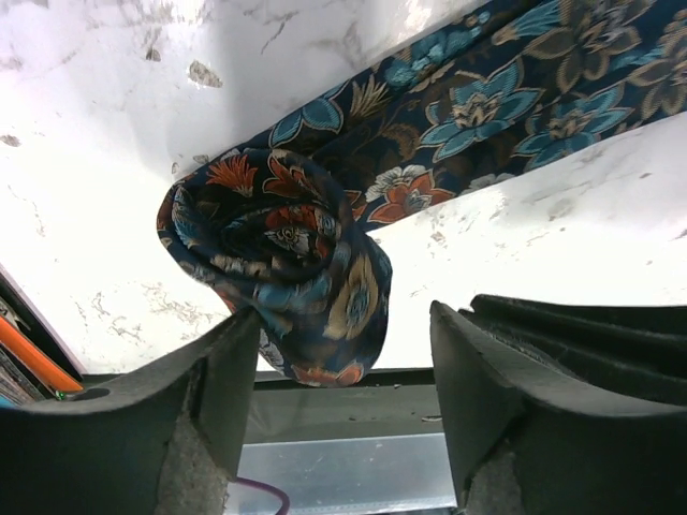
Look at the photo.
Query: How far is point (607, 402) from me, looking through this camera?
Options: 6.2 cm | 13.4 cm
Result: 6.2 cm
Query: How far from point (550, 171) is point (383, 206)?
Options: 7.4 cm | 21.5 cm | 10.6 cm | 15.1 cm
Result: 7.4 cm
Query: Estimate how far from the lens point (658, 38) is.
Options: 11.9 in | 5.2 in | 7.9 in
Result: 5.2 in
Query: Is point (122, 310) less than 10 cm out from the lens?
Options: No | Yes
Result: No
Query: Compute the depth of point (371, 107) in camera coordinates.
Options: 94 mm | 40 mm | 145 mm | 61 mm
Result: 145 mm
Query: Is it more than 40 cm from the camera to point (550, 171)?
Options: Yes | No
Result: No
